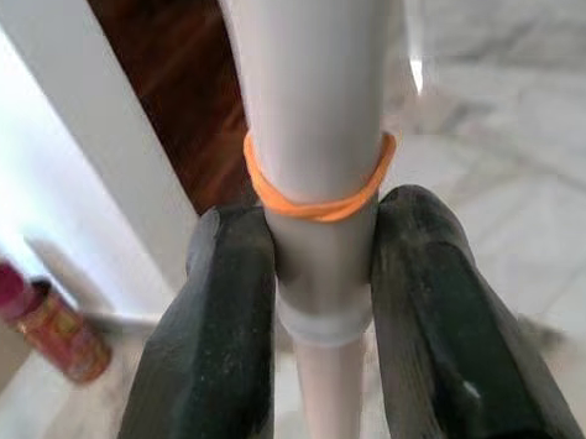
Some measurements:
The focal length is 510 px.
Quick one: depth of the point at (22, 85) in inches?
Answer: 27.2
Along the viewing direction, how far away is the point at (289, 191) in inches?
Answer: 3.0
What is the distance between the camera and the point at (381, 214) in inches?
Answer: 3.6
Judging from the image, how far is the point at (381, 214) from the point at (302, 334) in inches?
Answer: 1.4
